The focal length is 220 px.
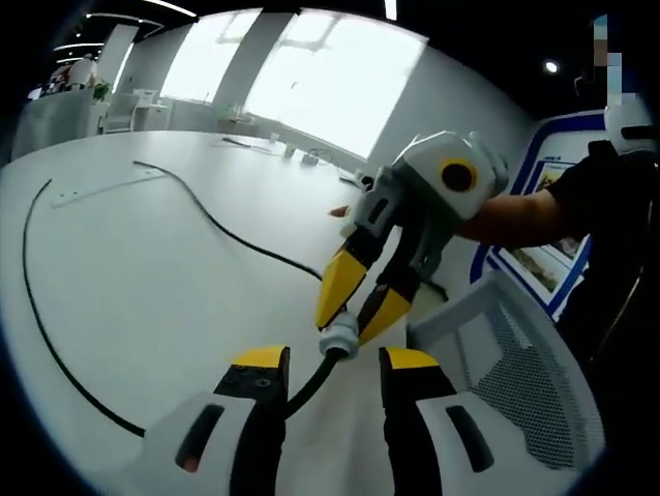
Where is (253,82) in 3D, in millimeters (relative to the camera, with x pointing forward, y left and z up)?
(2132, 1004, 2165)

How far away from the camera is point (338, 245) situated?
0.455 m

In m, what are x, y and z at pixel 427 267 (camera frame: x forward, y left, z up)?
(0.157, -0.075, -0.015)

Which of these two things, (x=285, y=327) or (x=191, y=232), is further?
(x=191, y=232)

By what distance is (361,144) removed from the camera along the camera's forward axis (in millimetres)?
2216

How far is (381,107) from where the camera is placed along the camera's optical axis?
1991 millimetres

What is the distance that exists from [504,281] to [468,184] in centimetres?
18.4

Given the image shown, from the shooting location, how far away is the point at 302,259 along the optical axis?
1.151 feet

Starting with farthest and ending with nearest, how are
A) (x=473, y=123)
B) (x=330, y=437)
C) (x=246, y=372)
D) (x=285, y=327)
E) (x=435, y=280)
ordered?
(x=435, y=280)
(x=473, y=123)
(x=285, y=327)
(x=330, y=437)
(x=246, y=372)

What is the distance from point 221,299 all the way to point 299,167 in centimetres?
98.6

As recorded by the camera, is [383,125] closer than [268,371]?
No

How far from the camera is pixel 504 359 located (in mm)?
161

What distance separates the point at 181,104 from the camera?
132.1cm

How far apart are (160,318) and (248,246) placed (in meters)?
0.177

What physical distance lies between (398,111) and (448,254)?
1745mm

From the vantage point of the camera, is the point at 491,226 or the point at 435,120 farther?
the point at 435,120

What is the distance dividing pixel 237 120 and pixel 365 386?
280.6 cm

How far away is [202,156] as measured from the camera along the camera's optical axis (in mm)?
602

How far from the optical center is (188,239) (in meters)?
0.262

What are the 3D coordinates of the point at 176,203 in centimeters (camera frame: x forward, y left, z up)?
(31.9, 27.7, 8.1)

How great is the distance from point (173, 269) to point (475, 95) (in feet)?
9.335

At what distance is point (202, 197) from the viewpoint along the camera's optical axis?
1.246ft

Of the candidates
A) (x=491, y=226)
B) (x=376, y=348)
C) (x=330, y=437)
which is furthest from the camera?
(x=491, y=226)
